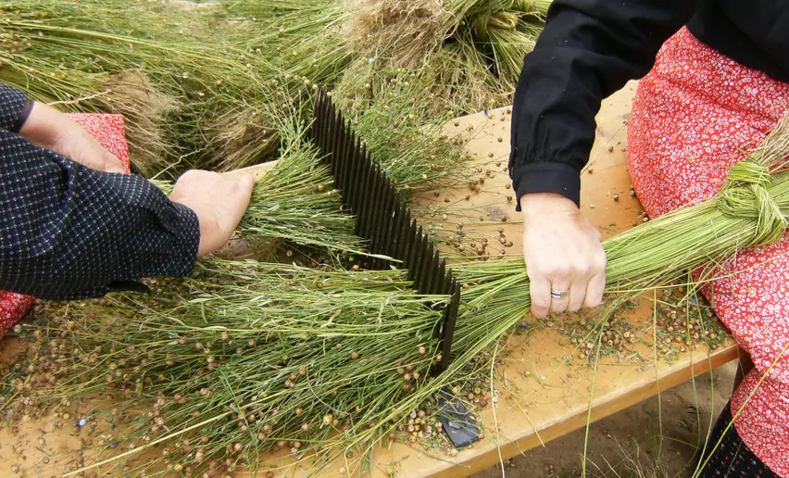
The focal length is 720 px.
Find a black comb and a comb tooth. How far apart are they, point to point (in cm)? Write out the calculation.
Black comb: pixel (384, 216), depth ≈ 81.7 cm
Comb tooth: pixel (381, 216), depth ≈ 82.3 cm
Difference in the image plane ≈ 0.3 cm
Depth difference = 82.3 − 81.7 = 0.6 cm
Total distance = √(difference in the image plane² + depth difference²) = √(0.3² + 0.6²) = 0.7 cm
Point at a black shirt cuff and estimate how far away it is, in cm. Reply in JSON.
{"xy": [547, 180], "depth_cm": 73.3}
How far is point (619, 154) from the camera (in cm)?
104.5
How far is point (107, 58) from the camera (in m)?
1.129
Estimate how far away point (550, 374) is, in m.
0.796
